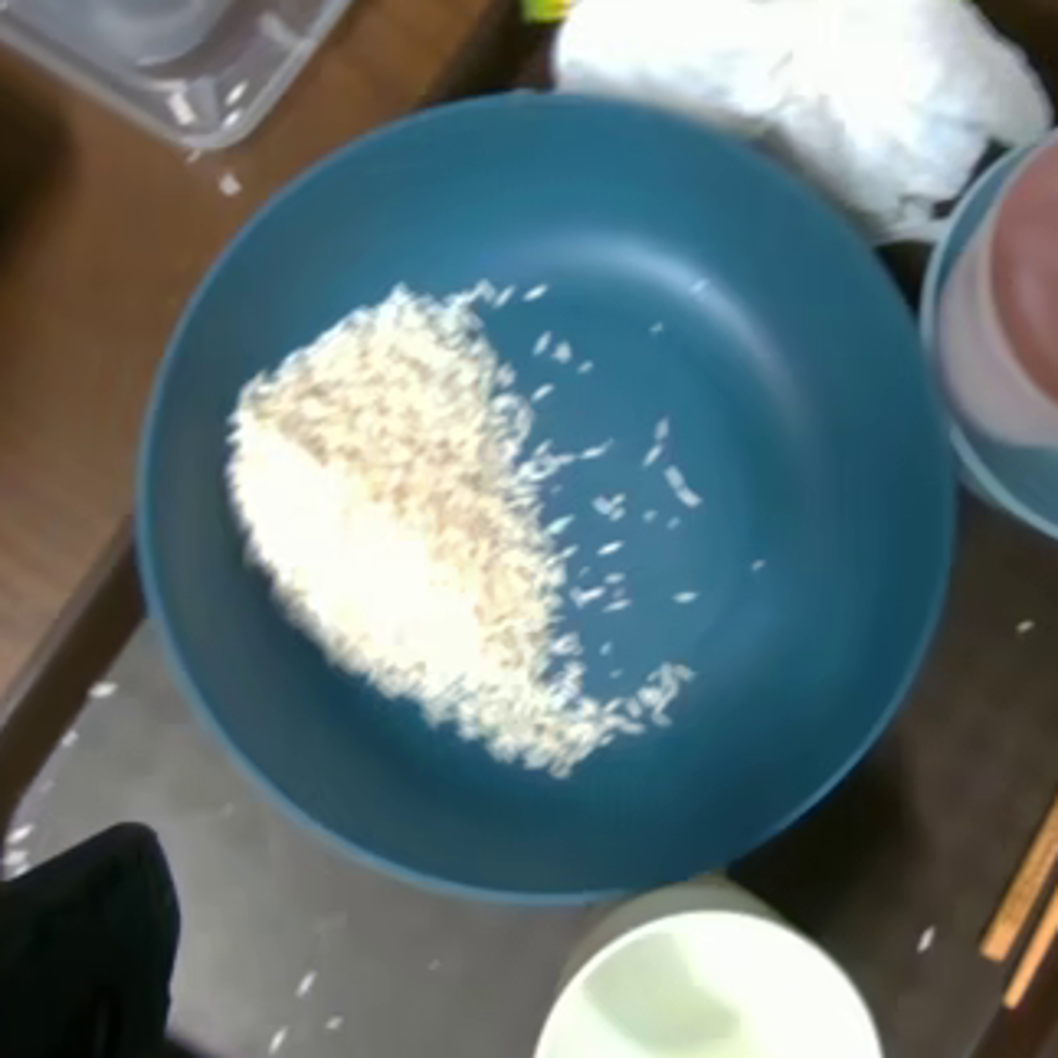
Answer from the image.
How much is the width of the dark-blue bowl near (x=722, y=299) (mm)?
202 mm
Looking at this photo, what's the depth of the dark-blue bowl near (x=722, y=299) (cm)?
30.9 cm
